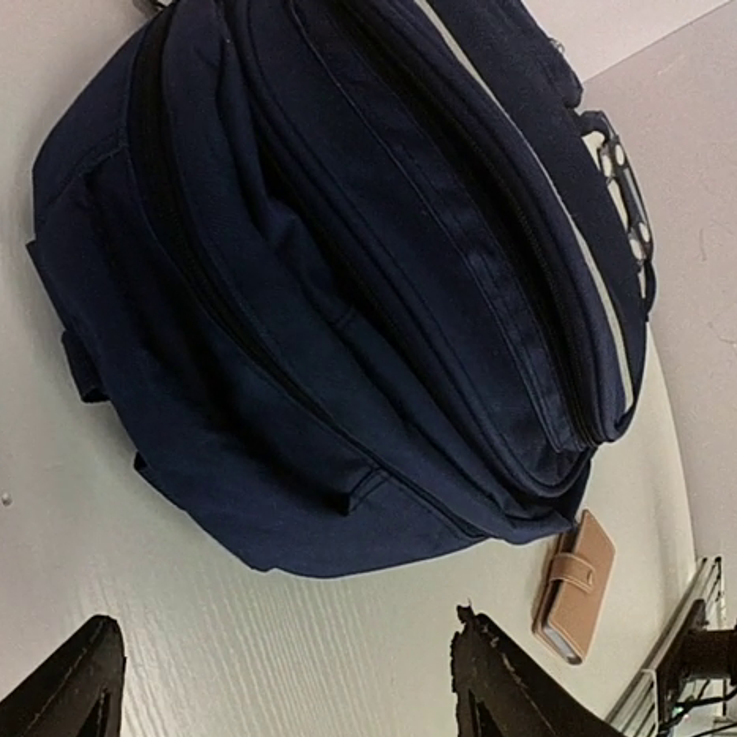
The bag seen at 343,248 left of the gripper?
No
Forward distance along the gripper's pointing direction, fingertips to the bag seen at 343,248 in cm? Answer in a sentence.
Along the tool axis, the bag seen at 343,248 sits beyond the tool tip by 8.9 cm.
What is the vertical displacement of the bag seen at 343,248 from the gripper axis in the end effector's frame in cm? Answer in a sentence.
To bring the jaws onto the bag seen at 343,248 vertically in the wrist view, the gripper should travel 5.3 cm up.
